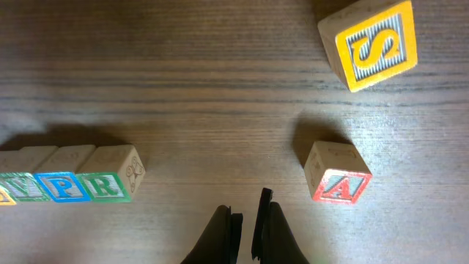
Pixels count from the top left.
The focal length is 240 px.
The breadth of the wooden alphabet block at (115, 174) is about 0.046 m.
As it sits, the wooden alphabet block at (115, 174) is 0.031 m tall.
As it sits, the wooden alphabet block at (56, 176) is 0.031 m tall.
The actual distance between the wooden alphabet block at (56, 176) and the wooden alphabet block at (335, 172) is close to 0.182 m.
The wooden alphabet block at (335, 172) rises 0.031 m from the table.
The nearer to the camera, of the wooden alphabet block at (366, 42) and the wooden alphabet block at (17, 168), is the wooden alphabet block at (366, 42).
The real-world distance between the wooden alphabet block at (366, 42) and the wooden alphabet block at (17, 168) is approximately 0.228 m.
